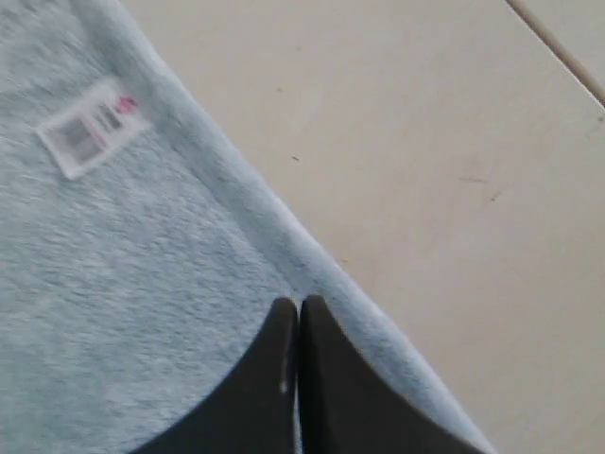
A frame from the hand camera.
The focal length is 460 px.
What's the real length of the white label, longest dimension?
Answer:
About 5.2 cm
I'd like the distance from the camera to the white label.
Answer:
About 24.8 cm
